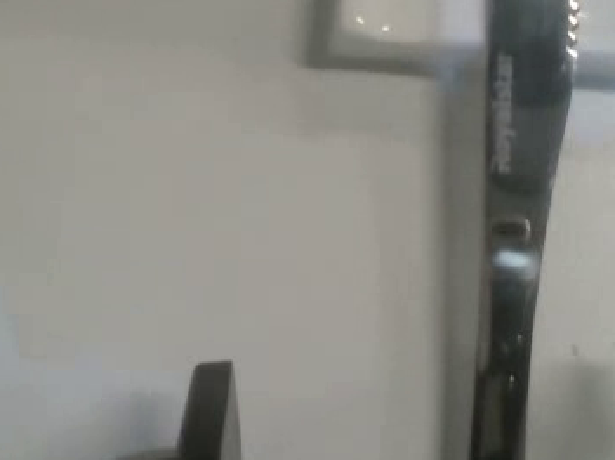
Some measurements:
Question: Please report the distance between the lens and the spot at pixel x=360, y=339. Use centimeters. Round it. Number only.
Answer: 22

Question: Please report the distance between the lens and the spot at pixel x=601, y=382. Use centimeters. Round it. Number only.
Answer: 22

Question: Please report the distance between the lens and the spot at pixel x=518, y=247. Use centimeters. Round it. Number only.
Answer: 22

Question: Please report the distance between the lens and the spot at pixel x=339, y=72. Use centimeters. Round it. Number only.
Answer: 23

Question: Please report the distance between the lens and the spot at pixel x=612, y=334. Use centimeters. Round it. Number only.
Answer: 22

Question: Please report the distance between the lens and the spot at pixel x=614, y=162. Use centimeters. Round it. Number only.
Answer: 22

